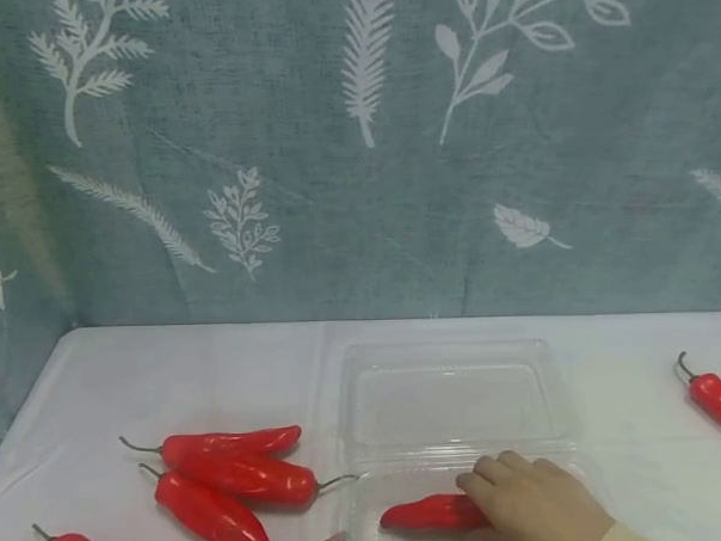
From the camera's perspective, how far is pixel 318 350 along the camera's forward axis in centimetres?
67.7

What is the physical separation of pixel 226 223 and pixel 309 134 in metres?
0.146

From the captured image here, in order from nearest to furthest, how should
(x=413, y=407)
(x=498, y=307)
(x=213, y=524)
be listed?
(x=213, y=524) < (x=413, y=407) < (x=498, y=307)

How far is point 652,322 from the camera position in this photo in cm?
69.2

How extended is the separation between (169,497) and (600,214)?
0.518 metres

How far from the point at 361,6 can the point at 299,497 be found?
451mm

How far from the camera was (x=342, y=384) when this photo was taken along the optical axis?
24.77 inches

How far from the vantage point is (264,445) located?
54.6 cm

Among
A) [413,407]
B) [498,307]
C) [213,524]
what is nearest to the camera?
[213,524]

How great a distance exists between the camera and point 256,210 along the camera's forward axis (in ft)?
2.041

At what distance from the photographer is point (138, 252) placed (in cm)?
65.2

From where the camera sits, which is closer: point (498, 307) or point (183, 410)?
point (183, 410)

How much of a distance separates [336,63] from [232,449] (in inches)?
15.19

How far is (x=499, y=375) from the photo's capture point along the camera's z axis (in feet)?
2.062

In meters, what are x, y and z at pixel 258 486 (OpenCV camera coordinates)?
(-0.089, 0.209, 0.508)

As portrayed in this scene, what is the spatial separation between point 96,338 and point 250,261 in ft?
0.709

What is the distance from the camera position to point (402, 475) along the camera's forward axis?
0.531 meters

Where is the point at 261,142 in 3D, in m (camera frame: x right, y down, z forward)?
(-0.089, -0.129, 0.565)

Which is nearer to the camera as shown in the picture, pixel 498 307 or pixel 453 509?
pixel 453 509

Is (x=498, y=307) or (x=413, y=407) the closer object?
(x=413, y=407)

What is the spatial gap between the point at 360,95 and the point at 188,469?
15.46 inches

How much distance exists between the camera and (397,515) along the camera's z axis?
0.500 meters

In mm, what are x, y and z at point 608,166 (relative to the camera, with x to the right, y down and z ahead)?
(246, -115, 579)
